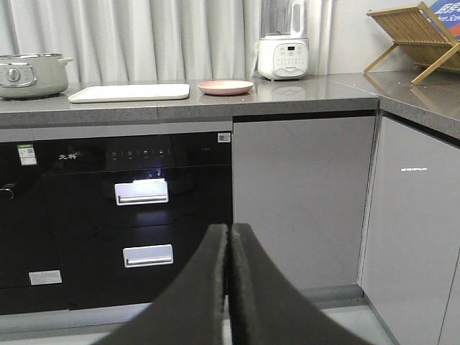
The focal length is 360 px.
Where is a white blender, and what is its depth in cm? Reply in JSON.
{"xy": [283, 48], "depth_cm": 142.5}
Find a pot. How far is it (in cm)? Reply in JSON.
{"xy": [27, 75], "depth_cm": 118.1}
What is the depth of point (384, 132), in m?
1.124
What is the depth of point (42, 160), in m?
1.079
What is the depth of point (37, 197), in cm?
111.6
